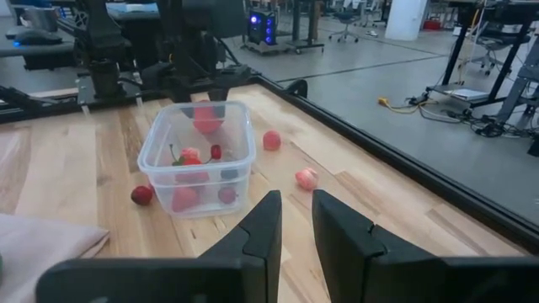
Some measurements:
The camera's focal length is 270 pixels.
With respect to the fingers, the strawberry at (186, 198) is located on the left.
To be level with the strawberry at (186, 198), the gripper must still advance 16.7 centimetres.
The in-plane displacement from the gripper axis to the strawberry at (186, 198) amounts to 10.2 centimetres to the left and 9.6 centimetres down.
